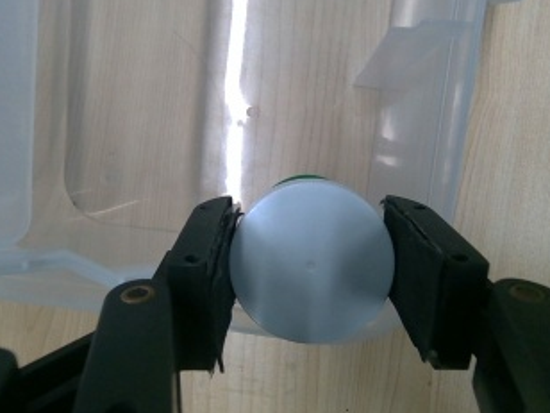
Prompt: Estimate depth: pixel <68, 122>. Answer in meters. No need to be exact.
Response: Maybe 0.22 meters.

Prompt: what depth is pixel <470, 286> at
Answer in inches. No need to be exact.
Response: Maybe 3 inches.

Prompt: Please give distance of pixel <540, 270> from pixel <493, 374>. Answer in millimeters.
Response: Close to 182 millimeters.

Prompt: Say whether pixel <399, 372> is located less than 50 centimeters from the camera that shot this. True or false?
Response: true

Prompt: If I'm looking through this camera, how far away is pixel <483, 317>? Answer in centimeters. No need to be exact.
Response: Estimated at 7 centimeters.

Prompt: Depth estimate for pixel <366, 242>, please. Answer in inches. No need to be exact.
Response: Around 3 inches.

